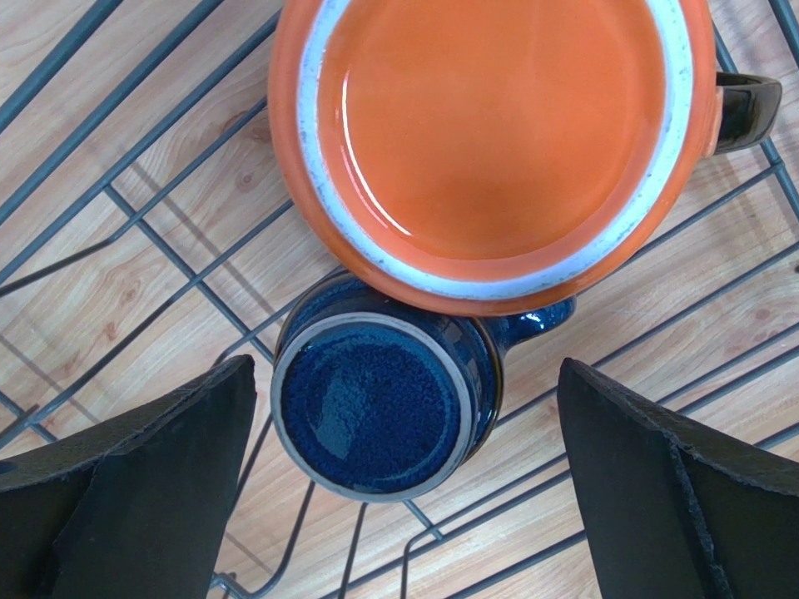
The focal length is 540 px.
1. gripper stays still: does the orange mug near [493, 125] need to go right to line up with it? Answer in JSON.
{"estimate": false}
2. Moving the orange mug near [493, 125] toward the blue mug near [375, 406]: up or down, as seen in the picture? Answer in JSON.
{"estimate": "down"}
